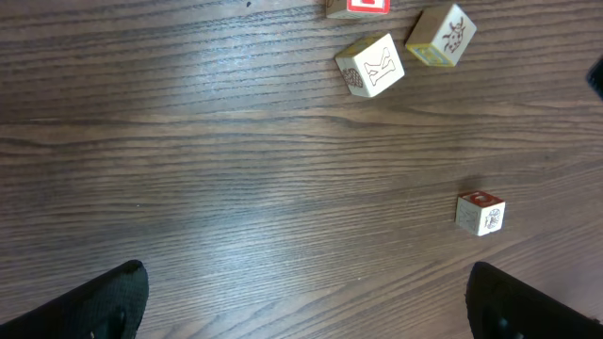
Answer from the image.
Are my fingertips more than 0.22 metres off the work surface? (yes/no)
no
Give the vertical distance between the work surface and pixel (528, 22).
0.000 metres
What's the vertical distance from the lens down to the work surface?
0.208 metres
